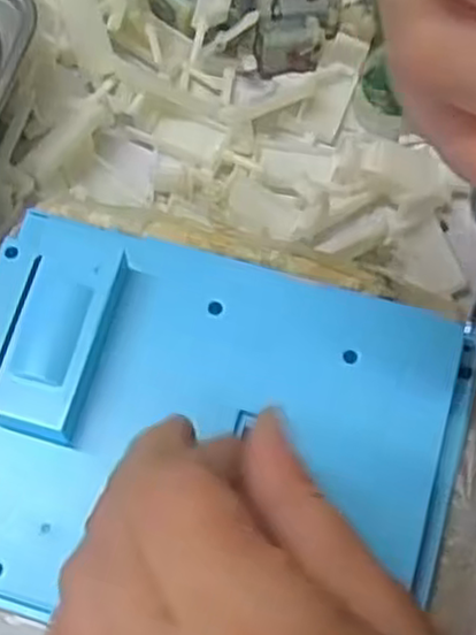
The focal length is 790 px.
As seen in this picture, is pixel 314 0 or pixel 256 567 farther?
pixel 314 0

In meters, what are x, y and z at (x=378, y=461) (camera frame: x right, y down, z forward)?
(0.042, 0.044, 0.239)

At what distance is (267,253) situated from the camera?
28.1 centimetres

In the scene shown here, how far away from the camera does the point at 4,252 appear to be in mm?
255

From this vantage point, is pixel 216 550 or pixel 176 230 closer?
pixel 216 550

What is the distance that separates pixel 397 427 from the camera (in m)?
0.244

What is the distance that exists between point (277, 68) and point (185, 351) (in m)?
0.155

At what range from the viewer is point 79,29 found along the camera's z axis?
0.333 m

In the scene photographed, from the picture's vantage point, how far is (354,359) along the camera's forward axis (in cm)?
25.0

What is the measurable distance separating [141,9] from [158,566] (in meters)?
0.254

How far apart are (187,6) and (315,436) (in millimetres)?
200

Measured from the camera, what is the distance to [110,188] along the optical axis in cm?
32.8

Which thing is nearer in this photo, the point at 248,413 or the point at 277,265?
the point at 248,413

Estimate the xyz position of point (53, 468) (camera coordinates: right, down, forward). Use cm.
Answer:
(-5.5, 4.5, 23.0)

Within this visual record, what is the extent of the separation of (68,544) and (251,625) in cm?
9.9

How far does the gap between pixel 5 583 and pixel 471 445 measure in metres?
0.154

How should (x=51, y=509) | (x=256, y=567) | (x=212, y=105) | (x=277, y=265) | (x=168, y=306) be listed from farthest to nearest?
(x=212, y=105) → (x=277, y=265) → (x=168, y=306) → (x=51, y=509) → (x=256, y=567)

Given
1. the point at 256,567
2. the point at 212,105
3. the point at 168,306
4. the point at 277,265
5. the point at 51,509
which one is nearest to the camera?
the point at 256,567

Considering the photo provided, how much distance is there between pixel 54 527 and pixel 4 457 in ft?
0.090

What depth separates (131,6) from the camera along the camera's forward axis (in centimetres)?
33.2

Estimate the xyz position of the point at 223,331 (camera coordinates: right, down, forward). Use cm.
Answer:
(-0.5, 0.5, 25.1)

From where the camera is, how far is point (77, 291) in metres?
0.236

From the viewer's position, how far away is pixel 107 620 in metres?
0.158
